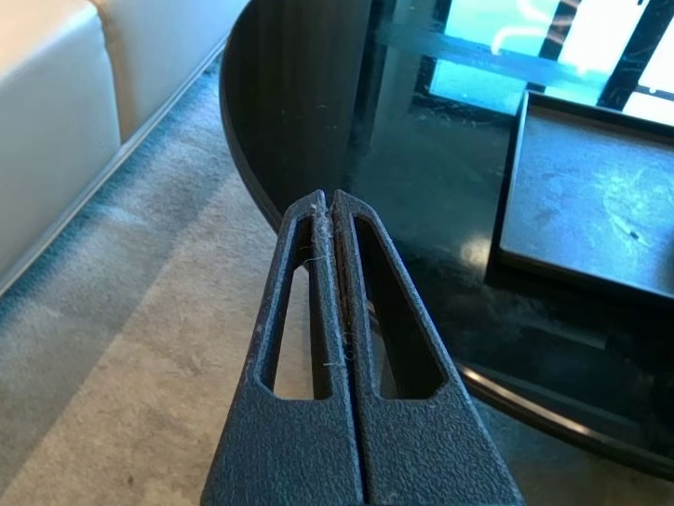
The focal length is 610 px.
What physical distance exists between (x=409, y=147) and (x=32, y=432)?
2.138 ft

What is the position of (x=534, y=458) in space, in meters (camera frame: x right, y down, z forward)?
(0.273, 0.287, 0.886)

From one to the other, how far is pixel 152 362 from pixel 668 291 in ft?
2.304

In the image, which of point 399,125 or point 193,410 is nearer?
point 399,125

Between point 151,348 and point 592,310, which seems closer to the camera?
point 592,310

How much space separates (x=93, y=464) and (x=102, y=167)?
49.0 cm

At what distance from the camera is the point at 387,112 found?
655mm

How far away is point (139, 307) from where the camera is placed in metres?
0.993

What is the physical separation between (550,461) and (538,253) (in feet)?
1.575

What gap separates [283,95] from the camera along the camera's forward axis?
0.654 meters

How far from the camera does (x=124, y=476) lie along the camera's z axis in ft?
2.632

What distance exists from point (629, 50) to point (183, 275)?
2.424 ft

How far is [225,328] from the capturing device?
0.982 metres

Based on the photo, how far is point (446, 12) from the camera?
2.683 feet

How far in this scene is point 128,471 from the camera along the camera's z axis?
807 millimetres

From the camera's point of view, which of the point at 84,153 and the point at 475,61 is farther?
the point at 84,153

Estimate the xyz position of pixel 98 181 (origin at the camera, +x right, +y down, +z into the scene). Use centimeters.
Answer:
(-40.9, -12.2, 100.9)

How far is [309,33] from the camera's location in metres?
0.745

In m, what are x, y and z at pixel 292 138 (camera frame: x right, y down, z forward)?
(-0.046, -0.114, 0.607)

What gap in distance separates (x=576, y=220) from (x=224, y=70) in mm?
395

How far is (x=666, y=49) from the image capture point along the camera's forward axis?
80.6 centimetres

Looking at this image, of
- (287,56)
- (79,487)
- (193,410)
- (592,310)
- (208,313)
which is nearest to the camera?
(592,310)

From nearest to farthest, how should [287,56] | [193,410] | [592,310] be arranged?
[592,310] → [287,56] → [193,410]
